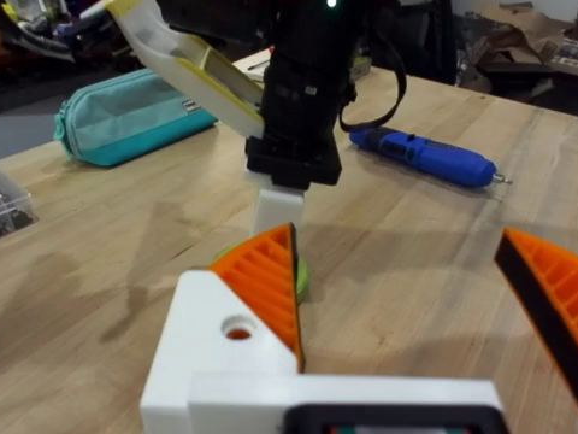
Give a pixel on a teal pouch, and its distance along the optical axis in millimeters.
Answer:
(129,115), 572 millimeters

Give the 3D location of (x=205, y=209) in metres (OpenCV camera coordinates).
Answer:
(-0.096, -0.009, 0.504)

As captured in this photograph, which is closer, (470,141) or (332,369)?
(332,369)

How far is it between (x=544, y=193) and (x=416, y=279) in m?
0.272

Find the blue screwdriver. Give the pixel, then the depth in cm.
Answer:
(424, 156), 57.4 cm

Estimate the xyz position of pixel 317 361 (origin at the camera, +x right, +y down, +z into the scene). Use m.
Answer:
(0.022, 0.113, 0.342)

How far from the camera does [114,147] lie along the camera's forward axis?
1.863 feet

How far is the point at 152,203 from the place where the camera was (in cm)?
51.1

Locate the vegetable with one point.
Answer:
[301, 277]

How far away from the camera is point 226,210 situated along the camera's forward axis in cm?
50.3

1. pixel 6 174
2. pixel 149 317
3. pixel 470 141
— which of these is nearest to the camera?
pixel 149 317

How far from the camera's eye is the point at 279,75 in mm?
287

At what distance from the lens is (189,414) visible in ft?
0.285

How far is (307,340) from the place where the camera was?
35.9cm

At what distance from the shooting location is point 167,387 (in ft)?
0.300

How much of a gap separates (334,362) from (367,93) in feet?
2.071

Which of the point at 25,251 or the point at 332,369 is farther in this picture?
the point at 25,251

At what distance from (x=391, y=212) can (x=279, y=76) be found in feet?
0.905

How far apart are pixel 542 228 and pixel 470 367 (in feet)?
0.793

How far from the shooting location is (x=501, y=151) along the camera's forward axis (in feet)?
2.189
